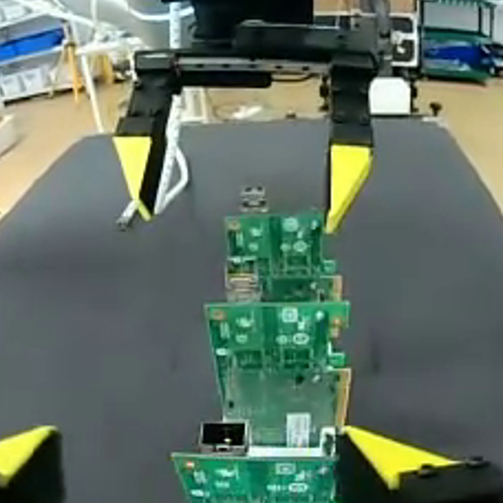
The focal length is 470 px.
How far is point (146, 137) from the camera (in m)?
0.225
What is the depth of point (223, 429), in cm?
14.9
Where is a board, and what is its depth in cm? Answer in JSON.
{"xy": [281, 373], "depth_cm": 23.2}
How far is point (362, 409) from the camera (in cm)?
31.7
